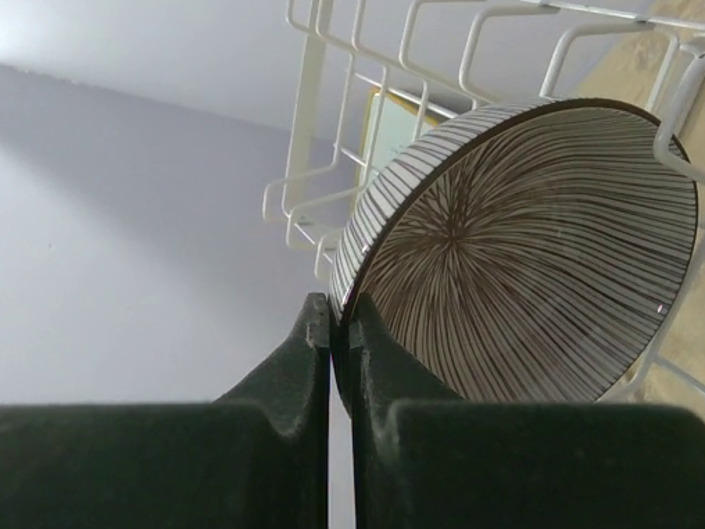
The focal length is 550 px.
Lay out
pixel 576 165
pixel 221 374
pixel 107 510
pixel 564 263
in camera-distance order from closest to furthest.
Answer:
pixel 107 510 → pixel 576 165 → pixel 564 263 → pixel 221 374

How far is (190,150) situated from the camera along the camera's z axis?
907mm

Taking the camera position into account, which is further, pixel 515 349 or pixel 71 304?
pixel 71 304

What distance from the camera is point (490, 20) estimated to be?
0.438m

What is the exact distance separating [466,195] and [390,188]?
4.2 cm

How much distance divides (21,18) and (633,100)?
0.753 m

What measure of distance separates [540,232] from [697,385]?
89 mm

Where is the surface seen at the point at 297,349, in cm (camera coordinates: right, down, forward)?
(-1.0, 1.6, 10.1)

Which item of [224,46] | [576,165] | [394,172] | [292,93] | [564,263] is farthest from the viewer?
[292,93]

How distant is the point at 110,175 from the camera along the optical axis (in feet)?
2.997

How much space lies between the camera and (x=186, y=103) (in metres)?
0.891

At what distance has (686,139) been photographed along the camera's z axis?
0.853 ft

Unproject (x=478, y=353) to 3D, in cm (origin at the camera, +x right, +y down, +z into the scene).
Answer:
(4.1, 2.9, 18.0)

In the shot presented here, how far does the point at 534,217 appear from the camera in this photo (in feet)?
0.555

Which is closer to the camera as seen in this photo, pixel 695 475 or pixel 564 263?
pixel 695 475

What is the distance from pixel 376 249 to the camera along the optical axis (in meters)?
0.119

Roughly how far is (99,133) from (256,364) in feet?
1.568

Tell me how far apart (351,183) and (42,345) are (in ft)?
1.900

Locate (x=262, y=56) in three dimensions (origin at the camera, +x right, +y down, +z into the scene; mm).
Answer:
(-105, -245, 629)

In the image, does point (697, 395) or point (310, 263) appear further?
point (310, 263)

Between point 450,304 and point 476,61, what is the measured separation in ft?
1.316

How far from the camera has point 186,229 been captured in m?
0.898

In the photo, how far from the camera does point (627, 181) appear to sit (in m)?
0.156
